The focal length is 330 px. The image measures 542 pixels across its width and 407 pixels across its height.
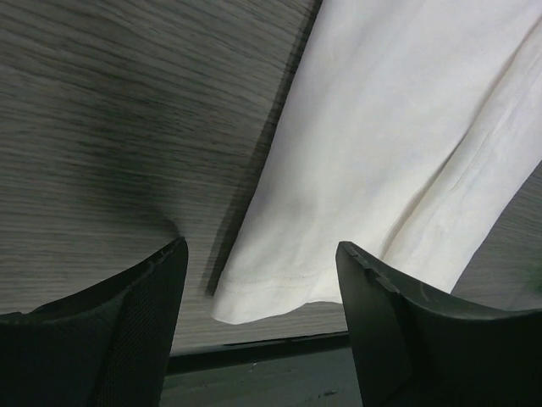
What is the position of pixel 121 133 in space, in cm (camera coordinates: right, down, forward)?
(-5.3, -2.5, 11.6)

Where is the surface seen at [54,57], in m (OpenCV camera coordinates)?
(-0.064, -0.043, 0.097)

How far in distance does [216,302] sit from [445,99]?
16.2 cm

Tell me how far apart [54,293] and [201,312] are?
7.1 cm

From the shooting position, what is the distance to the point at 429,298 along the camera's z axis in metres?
0.081

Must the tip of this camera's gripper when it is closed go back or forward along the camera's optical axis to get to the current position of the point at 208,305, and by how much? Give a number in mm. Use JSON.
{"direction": "forward", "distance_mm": 30}

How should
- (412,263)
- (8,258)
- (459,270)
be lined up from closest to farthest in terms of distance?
(8,258), (412,263), (459,270)

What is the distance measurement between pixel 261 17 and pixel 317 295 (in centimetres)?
15.7

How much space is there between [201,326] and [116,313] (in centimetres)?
11.6

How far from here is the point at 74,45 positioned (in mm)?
97

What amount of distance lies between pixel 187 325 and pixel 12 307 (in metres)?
0.079

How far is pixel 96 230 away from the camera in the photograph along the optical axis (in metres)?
0.129

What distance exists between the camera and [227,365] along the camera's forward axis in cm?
21.2

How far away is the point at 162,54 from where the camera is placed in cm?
10.9

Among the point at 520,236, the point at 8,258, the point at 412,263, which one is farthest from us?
the point at 520,236

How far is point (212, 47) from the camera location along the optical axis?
0.376 ft

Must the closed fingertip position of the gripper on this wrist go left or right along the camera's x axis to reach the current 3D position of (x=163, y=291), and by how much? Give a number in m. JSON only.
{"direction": "left", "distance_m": 0.033}

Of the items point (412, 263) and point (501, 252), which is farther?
point (501, 252)

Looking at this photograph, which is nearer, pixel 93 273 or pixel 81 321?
pixel 81 321

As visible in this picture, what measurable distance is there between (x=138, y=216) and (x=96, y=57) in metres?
0.060

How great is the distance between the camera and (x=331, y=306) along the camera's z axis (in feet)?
0.769

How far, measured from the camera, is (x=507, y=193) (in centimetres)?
26.2

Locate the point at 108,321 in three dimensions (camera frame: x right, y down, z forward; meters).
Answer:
(-0.036, 0.026, 0.074)

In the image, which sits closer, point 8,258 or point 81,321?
point 81,321

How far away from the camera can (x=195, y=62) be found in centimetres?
11.4

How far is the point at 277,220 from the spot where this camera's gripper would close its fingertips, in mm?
21

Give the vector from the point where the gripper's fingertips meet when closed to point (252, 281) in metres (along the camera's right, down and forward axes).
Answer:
(-0.006, 0.020, 0.018)
